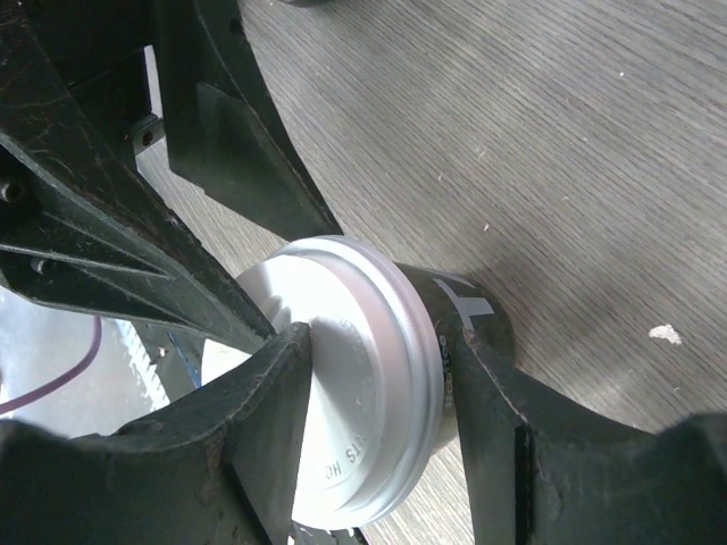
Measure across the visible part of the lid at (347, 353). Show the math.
Actual span: about 8.1 cm
Endpoints: (320, 238), (385, 513)
Span in pixels = sqrt((385 - 320)^2 + (513 - 238)^2) = 283 px
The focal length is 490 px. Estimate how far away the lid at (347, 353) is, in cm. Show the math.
Depth = focal length * actual span / span in pixels = 490 * 8.1 / 283 = 14.0 cm
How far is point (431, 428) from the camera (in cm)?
13.0
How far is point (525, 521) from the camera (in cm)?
7.2
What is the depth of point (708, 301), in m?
0.167
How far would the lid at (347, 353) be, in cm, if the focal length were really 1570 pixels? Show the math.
Depth = focal length * actual span / span in pixels = 1570 * 8.1 / 283 = 44.9 cm
